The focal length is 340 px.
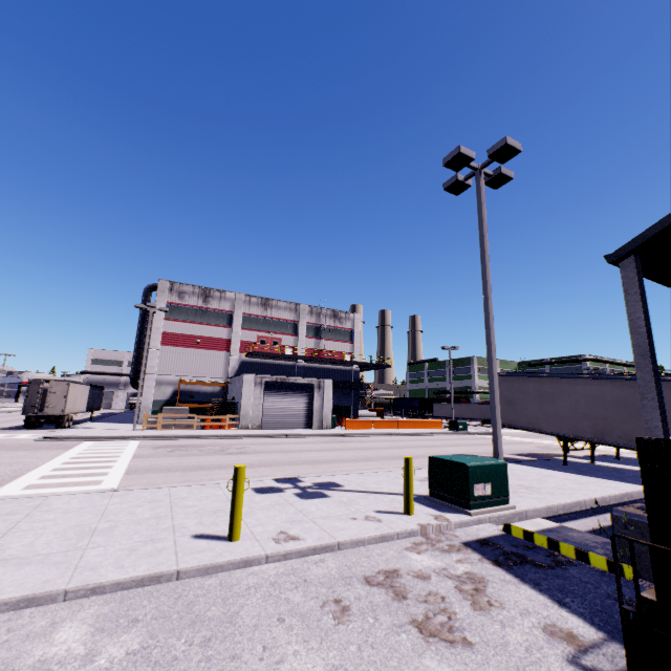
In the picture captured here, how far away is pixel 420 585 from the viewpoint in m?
4.68

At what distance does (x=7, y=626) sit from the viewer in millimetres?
3600

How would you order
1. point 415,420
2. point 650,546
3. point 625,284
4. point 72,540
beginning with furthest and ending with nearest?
point 415,420
point 625,284
point 72,540
point 650,546

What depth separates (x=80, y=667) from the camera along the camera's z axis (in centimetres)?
308

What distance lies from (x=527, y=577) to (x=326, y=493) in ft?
16.4

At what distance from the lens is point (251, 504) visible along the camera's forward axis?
7.69 m

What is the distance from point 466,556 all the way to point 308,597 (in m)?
2.90

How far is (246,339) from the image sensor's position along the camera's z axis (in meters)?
39.0

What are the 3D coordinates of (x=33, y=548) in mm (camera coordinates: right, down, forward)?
(-4624, 3262, 5129)

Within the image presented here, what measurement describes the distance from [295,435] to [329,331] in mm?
19593

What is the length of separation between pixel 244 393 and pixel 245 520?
24.1 metres

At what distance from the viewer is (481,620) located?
155 inches

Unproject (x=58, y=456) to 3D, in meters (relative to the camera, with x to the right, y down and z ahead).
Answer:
(-12.26, 5.35, 14.83)

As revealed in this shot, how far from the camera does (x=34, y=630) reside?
3.55m

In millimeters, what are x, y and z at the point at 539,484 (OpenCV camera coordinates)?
(6501, 4763, 10695)

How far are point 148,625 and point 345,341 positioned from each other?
4156cm

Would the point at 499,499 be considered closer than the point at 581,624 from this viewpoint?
No

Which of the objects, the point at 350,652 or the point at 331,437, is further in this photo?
the point at 331,437

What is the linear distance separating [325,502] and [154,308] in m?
25.5

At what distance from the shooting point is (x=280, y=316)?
41.4 m

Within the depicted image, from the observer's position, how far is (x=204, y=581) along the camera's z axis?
15.2 ft

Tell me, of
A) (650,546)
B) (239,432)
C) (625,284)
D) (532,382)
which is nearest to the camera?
(650,546)

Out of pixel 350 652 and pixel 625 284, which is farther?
pixel 625 284
